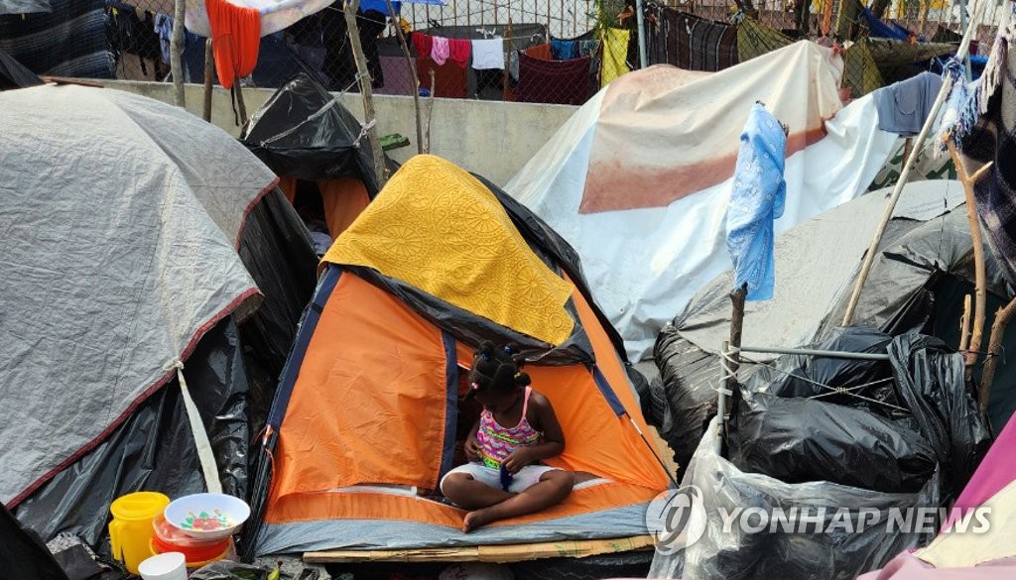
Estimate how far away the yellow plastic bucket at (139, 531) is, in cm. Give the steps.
Edges: (155, 491), (129, 572)
Real size ≈ 31.7 cm
Size in the image = √((155 − 129)² + (572 − 491)²) = 85 px
Focal length ≈ 920 px
Depth = focal length × real size ÷ size in the image = 920 × 31.7 ÷ 85 = 343.1 cm
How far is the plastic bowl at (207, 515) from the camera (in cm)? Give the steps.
Edges: (162, 515), (250, 515)
Real size ≈ 32.8 cm
Size in the image = 250 − 162 = 88 px
Depth = focal length × real size ÷ size in the image = 920 × 32.8 ÷ 88 = 342.9 cm
